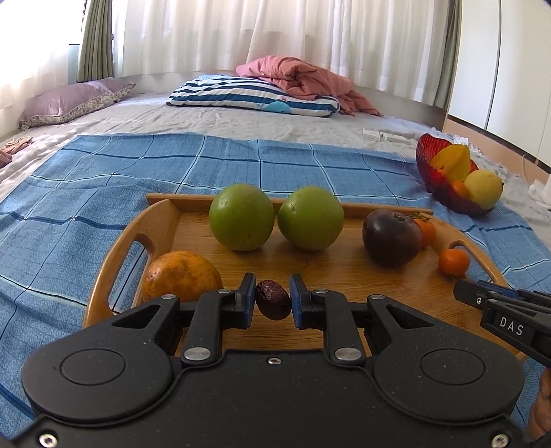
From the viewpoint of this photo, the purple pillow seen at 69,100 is 765 mm away.
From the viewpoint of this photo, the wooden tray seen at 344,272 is 224 mm away.
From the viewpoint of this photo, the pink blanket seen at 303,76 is 909 mm away.
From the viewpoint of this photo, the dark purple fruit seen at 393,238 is 218 mm away.
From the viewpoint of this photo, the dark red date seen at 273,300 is 134 mm away.
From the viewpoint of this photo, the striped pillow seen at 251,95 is 915 mm away.
